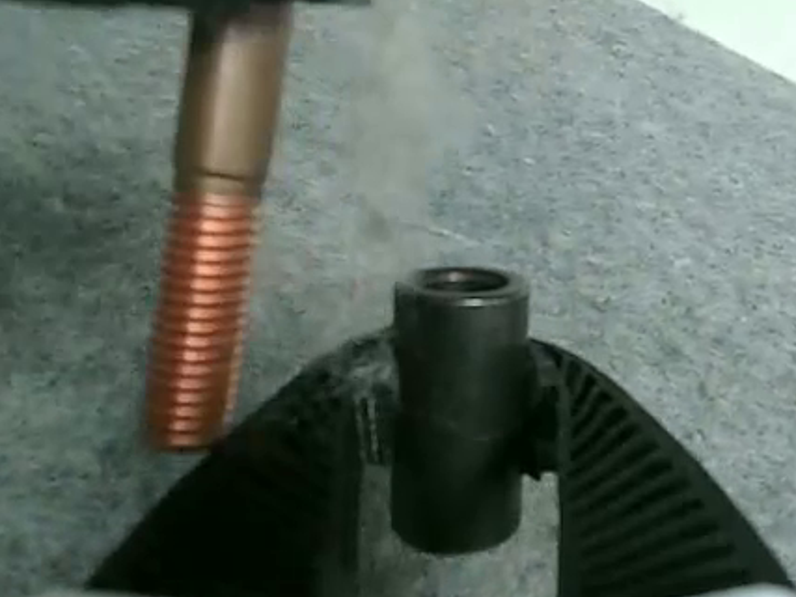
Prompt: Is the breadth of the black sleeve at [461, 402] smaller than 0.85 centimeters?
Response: No.

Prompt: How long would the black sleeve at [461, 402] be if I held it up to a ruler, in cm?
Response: 3.9

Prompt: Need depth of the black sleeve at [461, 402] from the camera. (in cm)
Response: 11.0

